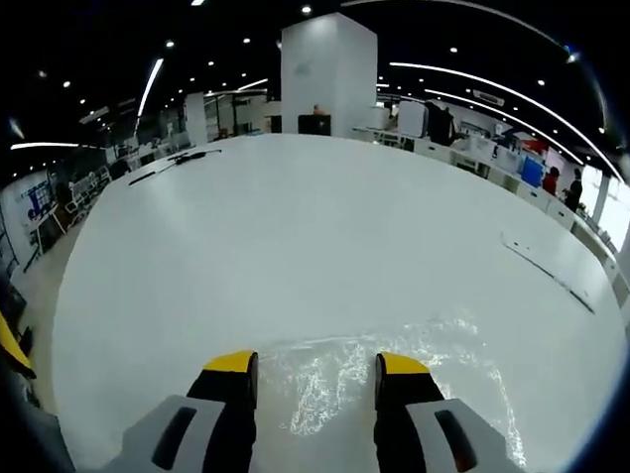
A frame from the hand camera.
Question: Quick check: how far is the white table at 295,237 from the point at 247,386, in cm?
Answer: It comes to 18.4 centimetres.

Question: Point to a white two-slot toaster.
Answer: I can't see the white two-slot toaster here.

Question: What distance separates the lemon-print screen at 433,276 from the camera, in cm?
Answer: This photo doesn't show any lemon-print screen.

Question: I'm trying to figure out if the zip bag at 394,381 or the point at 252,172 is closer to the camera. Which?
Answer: Looks like the zip bag at 394,381.

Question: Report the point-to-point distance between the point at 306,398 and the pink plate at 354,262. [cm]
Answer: The camera can't see the pink plate from here.

